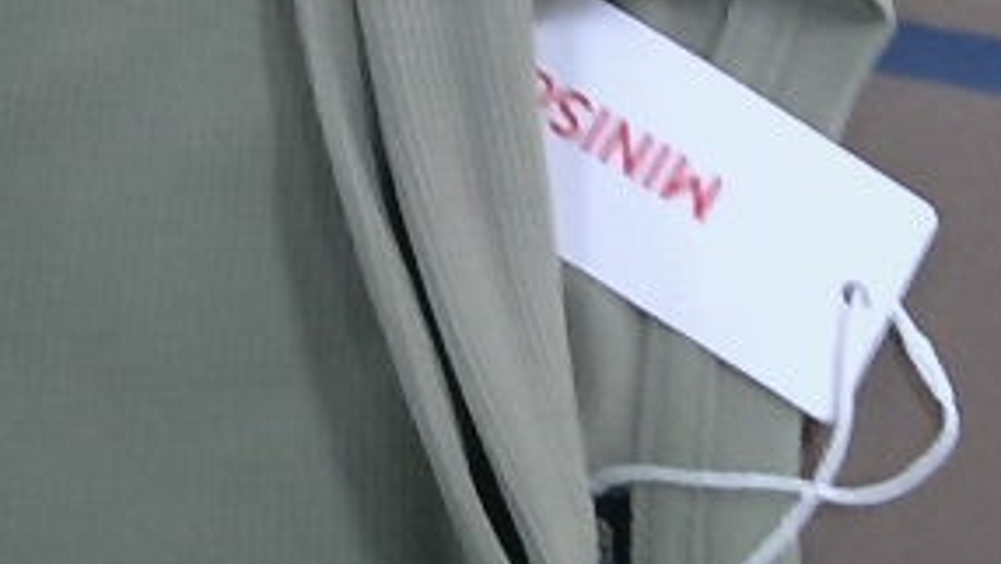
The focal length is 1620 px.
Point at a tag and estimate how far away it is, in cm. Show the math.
Position in the image: (701, 197)
Edges: (537, 98), (888, 321)
Size in the image = √((888 - 537)² + (321 - 98)²) = 416 px
Actual size ≈ 6.6 cm
Depth = focal length · actual size / size in the image = 1620 · 6.6 / 416 = 25.7 cm
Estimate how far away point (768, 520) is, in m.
0.245
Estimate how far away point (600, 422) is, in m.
0.244
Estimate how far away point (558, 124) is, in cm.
25.3
